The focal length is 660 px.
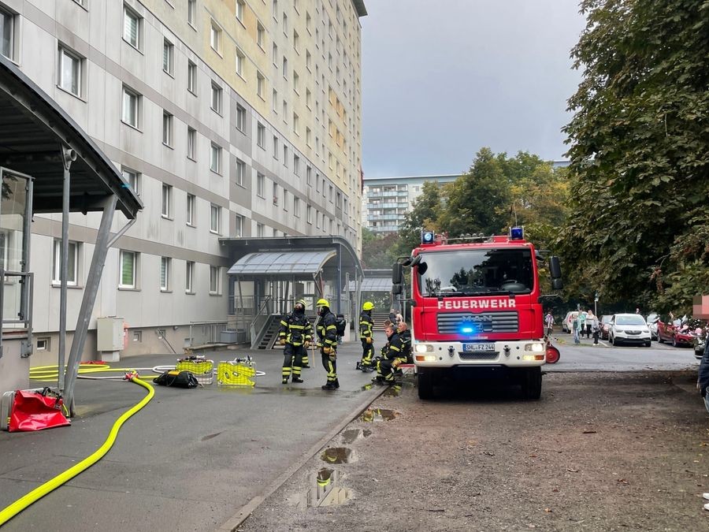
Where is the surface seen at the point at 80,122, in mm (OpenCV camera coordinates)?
(-7858, -4120, 18393)

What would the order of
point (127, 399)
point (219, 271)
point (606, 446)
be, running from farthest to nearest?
point (219, 271), point (127, 399), point (606, 446)

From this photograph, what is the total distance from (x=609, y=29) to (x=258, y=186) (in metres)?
22.3

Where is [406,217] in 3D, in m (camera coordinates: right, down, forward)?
(4.76, -4.49, 60.99)

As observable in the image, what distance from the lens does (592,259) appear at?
530 inches

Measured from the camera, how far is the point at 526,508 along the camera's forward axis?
5.56m

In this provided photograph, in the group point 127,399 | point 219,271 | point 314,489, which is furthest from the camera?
point 219,271

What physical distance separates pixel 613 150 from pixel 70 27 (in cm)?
1460

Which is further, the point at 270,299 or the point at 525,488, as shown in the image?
the point at 270,299

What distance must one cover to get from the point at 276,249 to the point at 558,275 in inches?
724

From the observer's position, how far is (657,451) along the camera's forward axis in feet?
25.5

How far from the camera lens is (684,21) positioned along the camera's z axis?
11729 millimetres

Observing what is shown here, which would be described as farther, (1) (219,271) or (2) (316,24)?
(2) (316,24)

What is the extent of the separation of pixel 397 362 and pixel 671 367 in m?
8.76

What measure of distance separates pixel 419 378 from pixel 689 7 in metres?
7.78

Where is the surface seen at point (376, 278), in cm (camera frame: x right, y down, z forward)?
(173, 103, 5420)

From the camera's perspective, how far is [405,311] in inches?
592

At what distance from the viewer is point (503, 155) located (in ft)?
176

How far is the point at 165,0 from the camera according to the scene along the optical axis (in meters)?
23.5

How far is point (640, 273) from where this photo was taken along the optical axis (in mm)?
12522

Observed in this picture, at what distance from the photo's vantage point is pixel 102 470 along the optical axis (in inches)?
252

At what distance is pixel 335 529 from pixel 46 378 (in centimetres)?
1032

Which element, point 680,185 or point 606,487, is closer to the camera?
point 606,487
